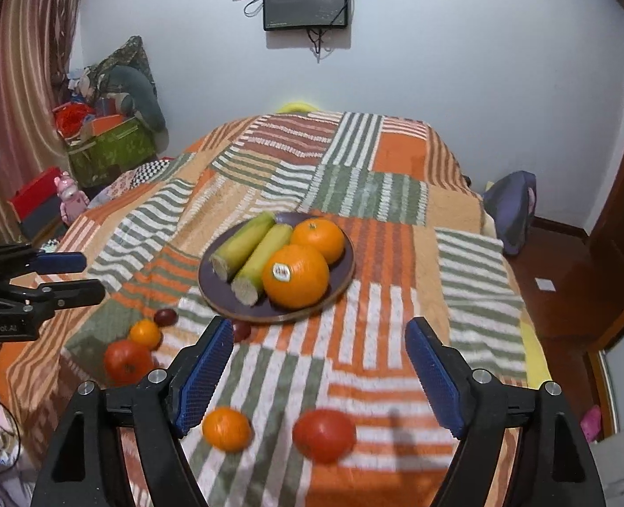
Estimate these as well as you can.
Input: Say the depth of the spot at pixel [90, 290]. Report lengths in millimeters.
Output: The camera is 137mm from the spot at pixel [90, 290].
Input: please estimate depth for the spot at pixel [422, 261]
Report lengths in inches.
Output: About 12.9in.
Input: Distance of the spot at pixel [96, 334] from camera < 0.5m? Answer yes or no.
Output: Yes
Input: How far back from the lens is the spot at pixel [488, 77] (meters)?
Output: Around 0.912m.
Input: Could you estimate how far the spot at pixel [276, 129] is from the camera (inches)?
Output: Roughly 23.2in.
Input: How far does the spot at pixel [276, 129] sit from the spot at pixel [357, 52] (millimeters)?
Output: roughly 831mm
